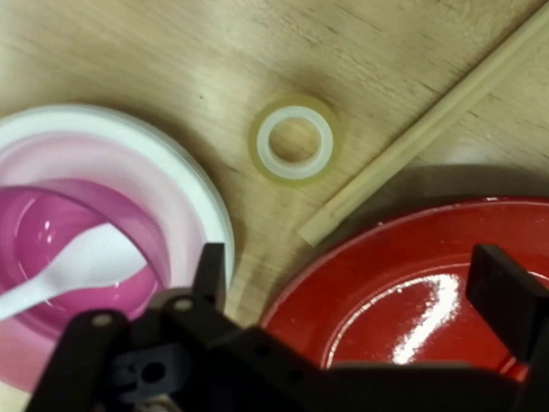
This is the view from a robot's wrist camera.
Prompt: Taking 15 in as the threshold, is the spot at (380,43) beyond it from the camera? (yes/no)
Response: no

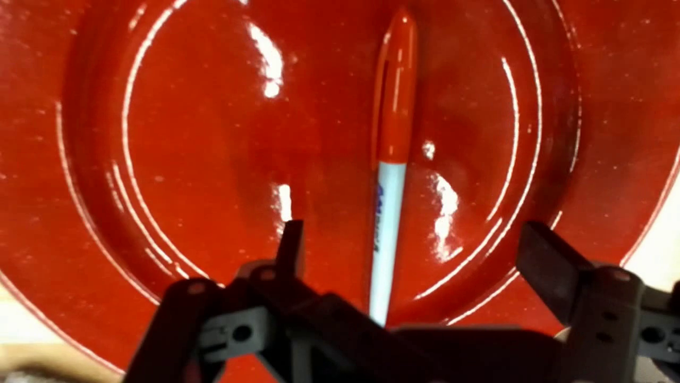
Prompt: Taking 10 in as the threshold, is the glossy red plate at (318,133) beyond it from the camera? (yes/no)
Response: no

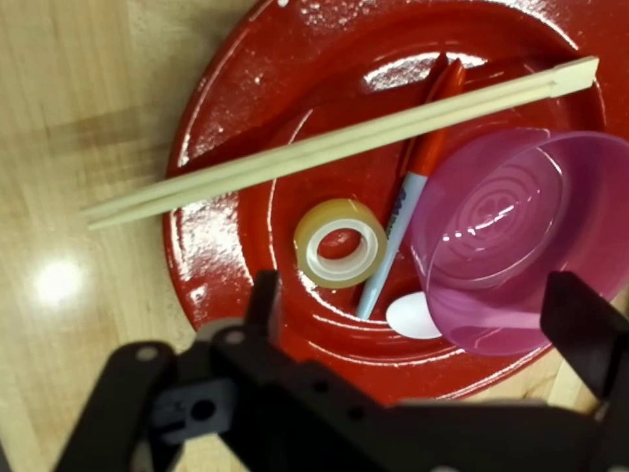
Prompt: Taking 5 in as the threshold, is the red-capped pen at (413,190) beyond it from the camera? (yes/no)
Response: yes

